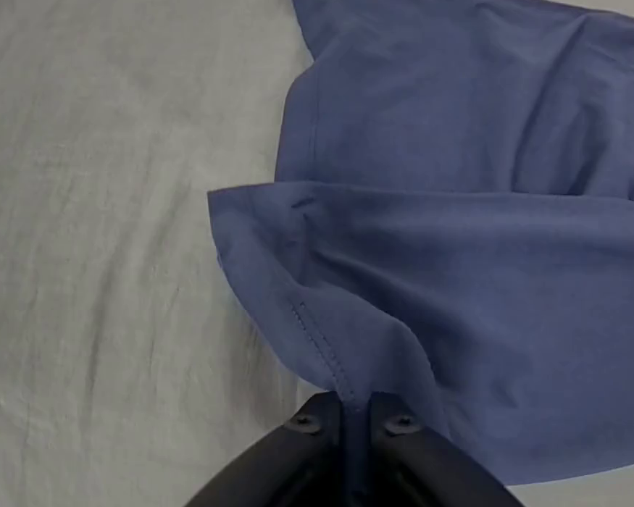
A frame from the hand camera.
What's the depth to the surface at (x=351, y=1) (meters)? Reply in plain English.
0.264m or so.

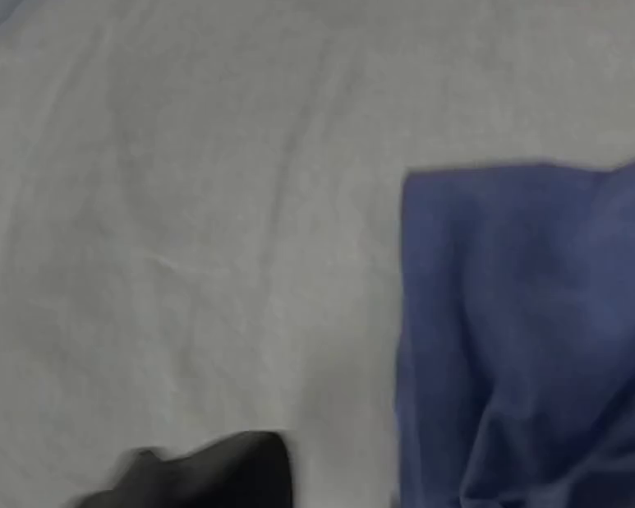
What's the depth to the surface at (x=144, y=251) (meters)? Reply in plain English.
0.246m or so.

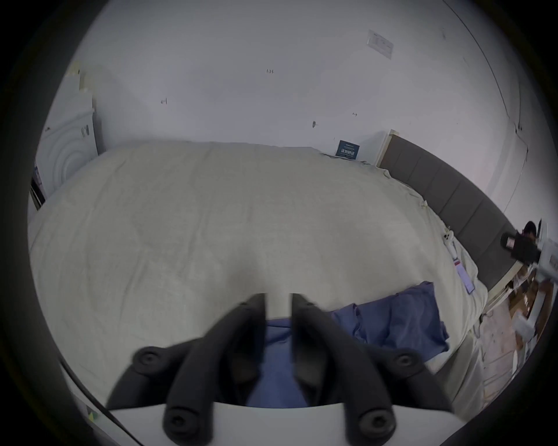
What's the depth to the surface at (x=230, y=321) (meters)? Reply in plain English.
0.071m or so.

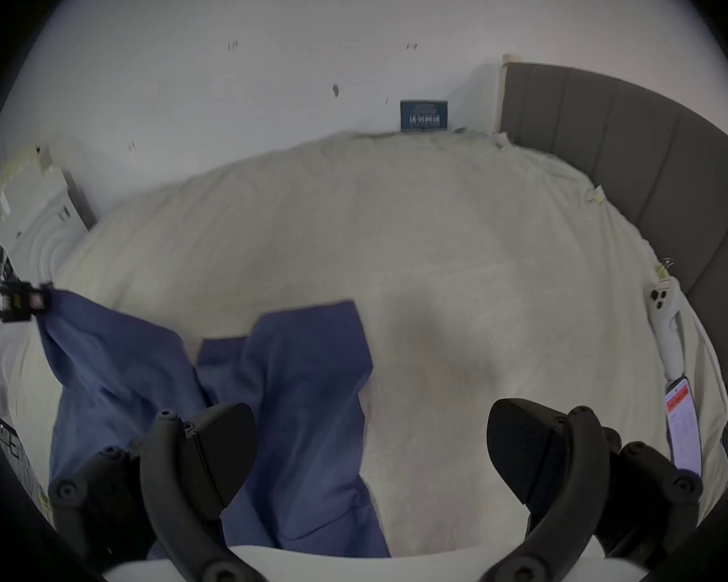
What's the depth to the surface at (x=436, y=437) (meters)? Reply in plain English.
0.148m or so.

